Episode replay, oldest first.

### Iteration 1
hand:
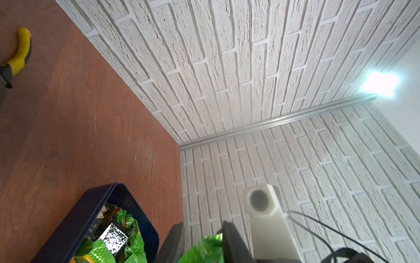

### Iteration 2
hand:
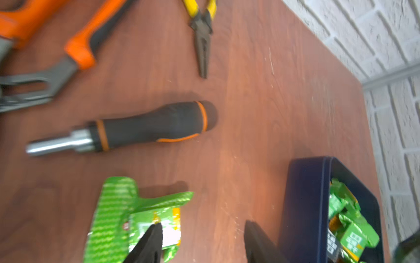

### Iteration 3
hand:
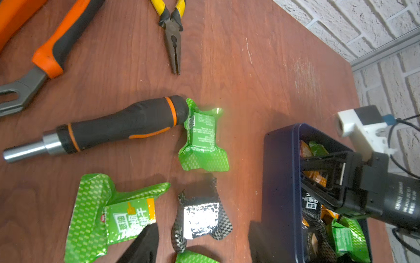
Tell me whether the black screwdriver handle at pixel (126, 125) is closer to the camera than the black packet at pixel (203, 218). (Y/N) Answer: Y
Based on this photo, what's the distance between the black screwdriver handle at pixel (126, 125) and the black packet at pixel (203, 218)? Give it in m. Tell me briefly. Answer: approx 0.119 metres
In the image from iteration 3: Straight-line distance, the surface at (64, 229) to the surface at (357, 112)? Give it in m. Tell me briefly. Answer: Around 0.392 metres, point to point.
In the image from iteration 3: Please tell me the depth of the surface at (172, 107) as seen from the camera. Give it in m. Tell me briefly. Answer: Maybe 0.175 metres.
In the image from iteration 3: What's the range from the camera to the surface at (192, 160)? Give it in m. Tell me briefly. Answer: 0.187 metres.
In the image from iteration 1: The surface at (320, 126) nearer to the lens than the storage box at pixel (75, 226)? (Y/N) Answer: N
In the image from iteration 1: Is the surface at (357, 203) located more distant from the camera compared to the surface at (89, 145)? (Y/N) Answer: Y
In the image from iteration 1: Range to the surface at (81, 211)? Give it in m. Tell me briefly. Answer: Somewhere near 0.238 metres.
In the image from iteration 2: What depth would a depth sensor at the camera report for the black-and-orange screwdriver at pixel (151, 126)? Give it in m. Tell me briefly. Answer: About 0.141 metres.
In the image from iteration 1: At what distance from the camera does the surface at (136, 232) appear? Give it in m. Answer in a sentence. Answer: The depth is 0.316 metres.
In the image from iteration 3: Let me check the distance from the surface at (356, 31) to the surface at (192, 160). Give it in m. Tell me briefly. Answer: Close to 0.679 metres.
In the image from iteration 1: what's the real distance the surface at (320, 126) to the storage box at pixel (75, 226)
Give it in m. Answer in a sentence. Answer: It's about 0.946 metres.
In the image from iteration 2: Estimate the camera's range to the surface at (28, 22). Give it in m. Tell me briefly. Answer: About 0.119 metres from the camera.
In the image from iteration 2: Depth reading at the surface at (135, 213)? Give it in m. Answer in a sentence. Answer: It's 0.128 metres away.
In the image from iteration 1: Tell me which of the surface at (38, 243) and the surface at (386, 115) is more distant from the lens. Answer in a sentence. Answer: The surface at (386, 115) is further away.
